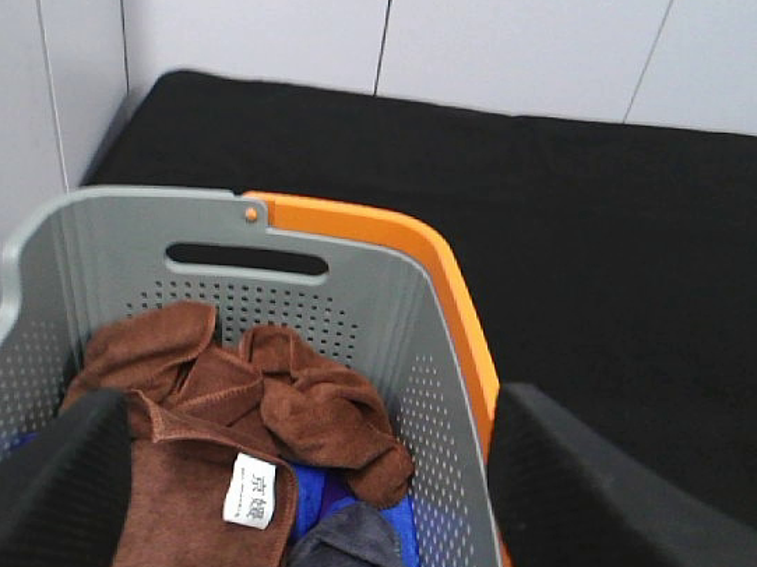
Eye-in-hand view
Query: What's the offset between my fingertips and the reddish-brown towel at pixel (x=214, y=440), per axis of my own frame? I need it in cm. Use signs: + is left and up and forward.
Result: +4.5, -14.2, +19.6
Query: Distance between end-effector fingertips and the blue cloth at pixel (x=319, y=485)? I need it in cm.
Result: 34.6
Query: Estimate the left/right move needed to align the gripper with the dark grey cloth at pixel (x=345, y=566). I need it in cm. Positive means left.
Result: -2.4
Query: Which way should I jog the tool to line it up with the grey basket at pixel (x=408, y=330), left or right?
Result: right
Query: How far above or below the gripper's pointing line does the dark grey cloth at pixel (x=345, y=566) sit in the in-hand camera? I need it in cm. Positive means up.
Result: -22.7
Query: How much reach is still needed along the approach axis to get level with the grey basket at pixel (x=408, y=330)? I need it in cm.
Result: 32.2
Query: With 32cm more along my pointing direction, would I still be short of the dark grey cloth at pixel (x=345, y=566)? Return a boolean.
Result: False
